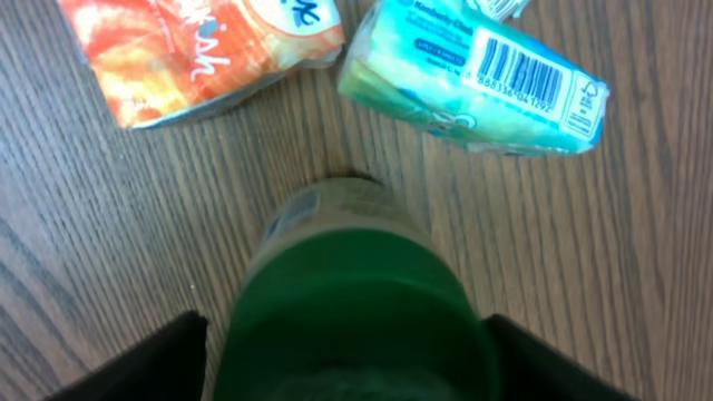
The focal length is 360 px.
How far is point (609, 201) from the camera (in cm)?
17.8
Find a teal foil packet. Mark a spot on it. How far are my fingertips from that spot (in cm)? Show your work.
Where the fingertips would meet: pixel (352, 331), depth ≈ 9.5 cm
Teal foil packet: pixel (447, 70), depth ≈ 9.6 cm
Forward = object depth - fingertip depth = 9.6 - 9.5 = 0.1 cm
Right of the fingertips ≈ 2.5 cm
Down from the fingertips ≈ -6.9 cm
Total distance = √(forward² + right² + down²) = √(0.1² + 2.5² + (-6.9)²) = 7.3 cm
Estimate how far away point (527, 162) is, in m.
0.165
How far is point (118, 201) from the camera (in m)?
0.143
